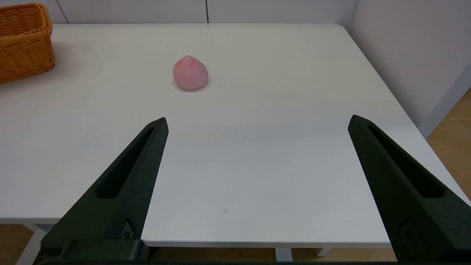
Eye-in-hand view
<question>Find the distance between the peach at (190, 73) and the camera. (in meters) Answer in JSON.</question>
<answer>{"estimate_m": 0.417}</answer>
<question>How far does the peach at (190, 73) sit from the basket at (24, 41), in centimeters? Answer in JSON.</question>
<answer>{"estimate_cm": 31.1}</answer>
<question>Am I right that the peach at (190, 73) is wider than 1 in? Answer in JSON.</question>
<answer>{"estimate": true}</answer>
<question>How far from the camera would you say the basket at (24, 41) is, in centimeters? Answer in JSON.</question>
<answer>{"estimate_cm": 43.0}</answer>
